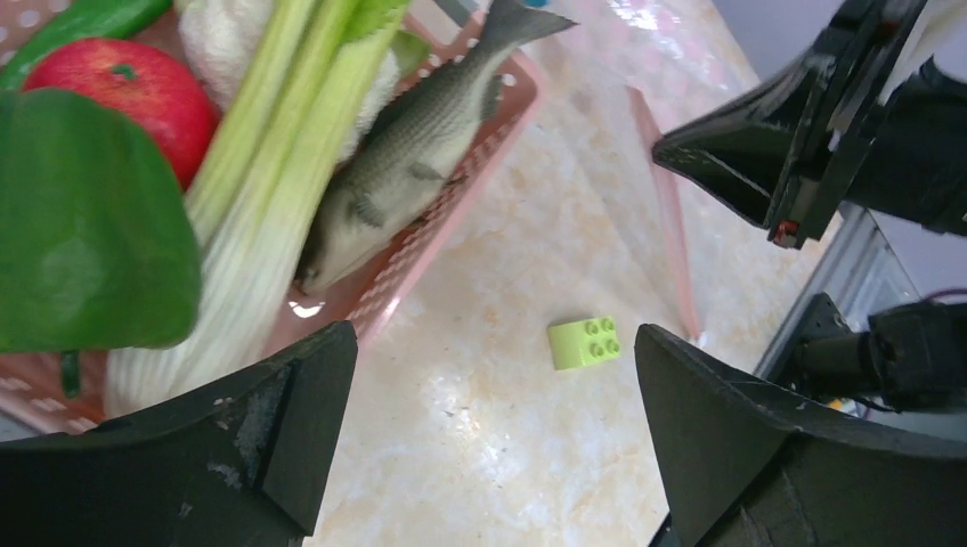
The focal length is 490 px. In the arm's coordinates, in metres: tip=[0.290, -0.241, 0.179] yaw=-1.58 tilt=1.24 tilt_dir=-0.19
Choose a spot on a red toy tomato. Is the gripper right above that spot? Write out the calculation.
Red toy tomato: pixel (122, 73)
Going straight down, the gripper lands at: (359, 386)
Error right in the picture ≈ -0.128 m
Error up in the picture ≈ 0.111 m
Picture right, in the arm's axes = (cos(yaw), sin(yaw)) = (cos(-1.58), sin(-1.58)) = (-0.009, -1.000)
Picture up, in the arm's axes = (-sin(yaw), cos(yaw)) = (1.000, -0.009)
Move = error right × picture right + error up × picture up = -0.128 × (-0.009, -1.000) + 0.111 × (1.000, -0.009) = (0.112, 0.127) m
Goal = tip + move = (0.290, -0.241) + (0.112, 0.127) = (0.402, -0.114) m
Length of the move = √(0.112² + 0.127²) = 0.169 m
Lined up (within 0.02 m)? 0.169 ≥ 0.02, so no
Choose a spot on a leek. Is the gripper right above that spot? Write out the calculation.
Leek: pixel (263, 194)
Going straight down, the gripper lands at: (359, 386)
Error right in the picture ≈ -0.069 m
Error up in the picture ≈ 0.069 m
Picture right, in the arm's axes = (cos(yaw), sin(yaw)) = (cos(-1.58), sin(-1.58)) = (-0.009, -1.000)
Picture up, in the arm's axes = (-sin(yaw), cos(yaw)) = (1.000, -0.009)
Move = error right × picture right + error up × picture up = -0.069 × (-0.009, -1.000) + 0.069 × (1.000, -0.009) = (0.070, 0.068) m
Goal = tip + move = (0.290, -0.241) + (0.070, 0.068) = (0.360, -0.173) m
Length of the move = √(0.070² + 0.068²) = 0.098 m
Lined up (within 0.02 m)? 0.098 ≥ 0.02, so no
